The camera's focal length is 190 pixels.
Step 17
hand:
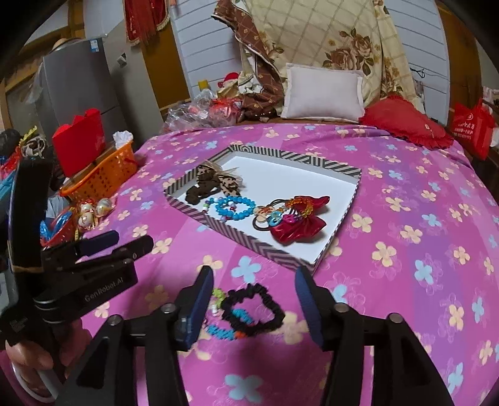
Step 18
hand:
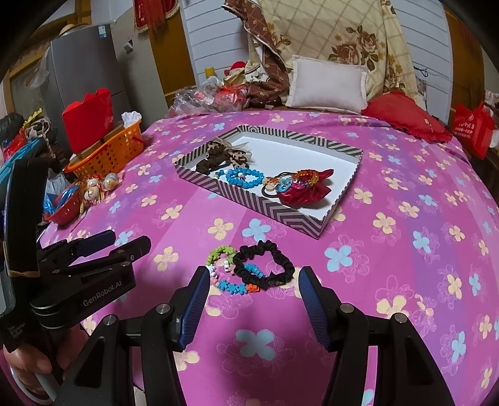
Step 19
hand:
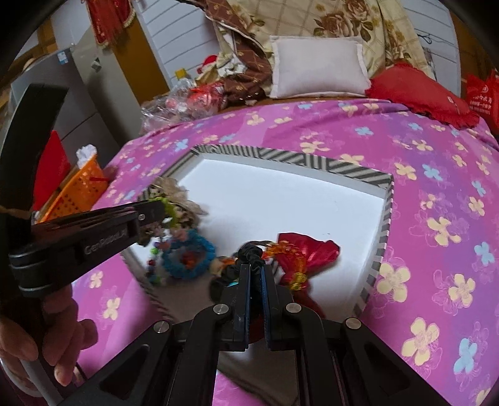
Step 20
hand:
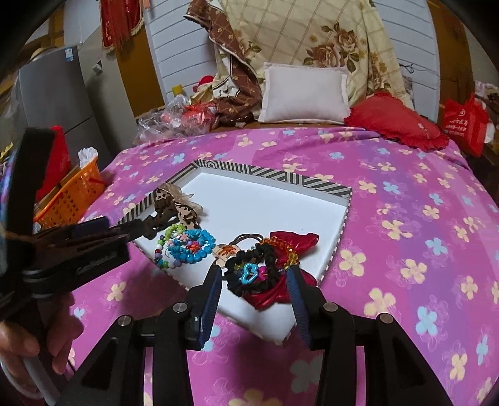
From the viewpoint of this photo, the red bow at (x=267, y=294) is 17.4 cm away.
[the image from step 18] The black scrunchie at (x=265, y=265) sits 22.5 cm from the camera.
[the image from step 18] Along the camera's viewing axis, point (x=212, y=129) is 60.0 cm out.
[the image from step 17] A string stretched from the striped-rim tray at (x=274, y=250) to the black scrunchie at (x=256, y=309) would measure 7.3 cm.
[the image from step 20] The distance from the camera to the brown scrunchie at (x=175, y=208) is 30.3 cm.
